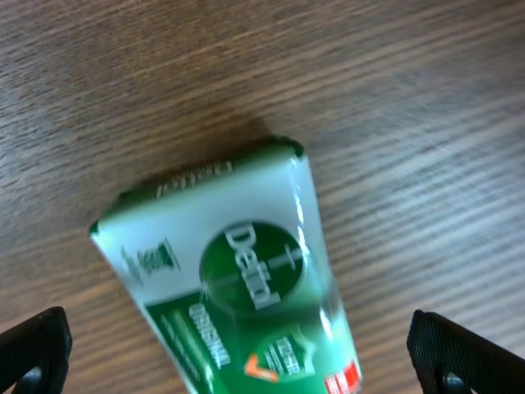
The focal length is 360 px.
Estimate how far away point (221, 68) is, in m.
0.10
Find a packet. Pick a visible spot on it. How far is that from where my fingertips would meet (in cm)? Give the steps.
Where the fingertips would meet: at (247, 326), depth ~ 9.5 cm
Packet: at (209, 239), depth ~ 9.0 cm
Ahead = object depth - fingertip depth = 9.0 - 9.5 = -0.5 cm
Right of the fingertips ~ -1.0 cm
Down from the fingertips ~ -2.4 cm
Total distance = sqrt(ahead**2 + right**2 + down**2) = sqrt((-0.5)**2 + (-1.0)**2 + (-2.4)**2) = 2.6 cm
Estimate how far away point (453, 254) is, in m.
0.13
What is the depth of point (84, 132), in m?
0.10
